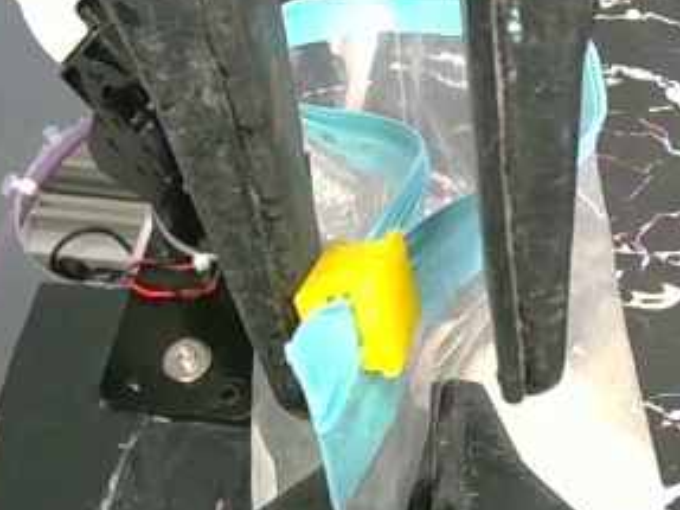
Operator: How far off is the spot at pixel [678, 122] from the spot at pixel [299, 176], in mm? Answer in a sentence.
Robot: They're about 414 millimeters apart.
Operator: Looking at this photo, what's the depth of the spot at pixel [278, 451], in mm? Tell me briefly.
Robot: Depth: 417 millimeters.
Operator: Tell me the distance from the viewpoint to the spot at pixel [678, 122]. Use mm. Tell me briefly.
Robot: Roughly 481 millimeters from the viewpoint.
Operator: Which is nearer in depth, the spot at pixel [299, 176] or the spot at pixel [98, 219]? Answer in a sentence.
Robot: The spot at pixel [299, 176] is nearer the lens.
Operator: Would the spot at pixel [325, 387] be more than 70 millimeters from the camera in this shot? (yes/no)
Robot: Yes.
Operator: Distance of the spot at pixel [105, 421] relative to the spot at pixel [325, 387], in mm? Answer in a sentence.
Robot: My estimate is 356 millimeters.
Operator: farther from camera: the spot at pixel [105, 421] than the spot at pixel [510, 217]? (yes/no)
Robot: Yes.
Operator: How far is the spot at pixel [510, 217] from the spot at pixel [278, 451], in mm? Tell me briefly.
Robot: Somewhere around 330 millimeters.
